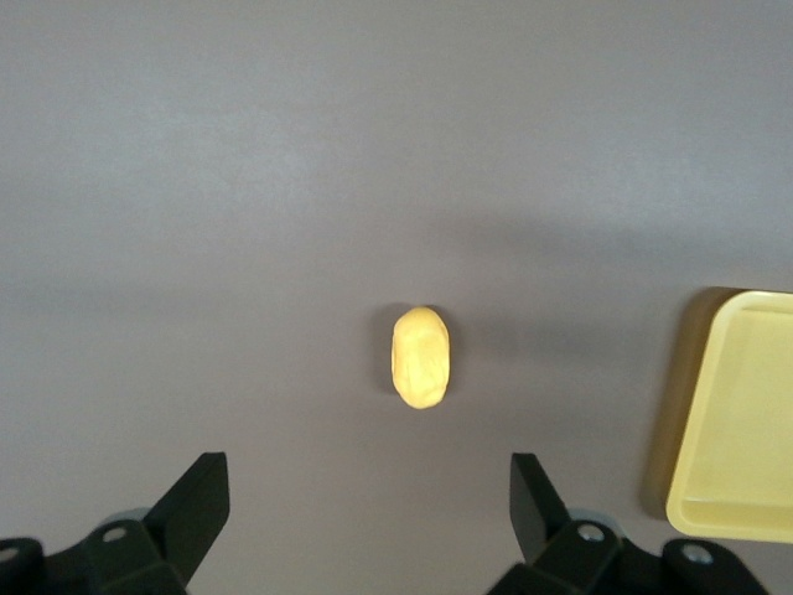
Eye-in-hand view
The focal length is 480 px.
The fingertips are thirty centimetres off the table.
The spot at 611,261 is zero centimetres above the table.
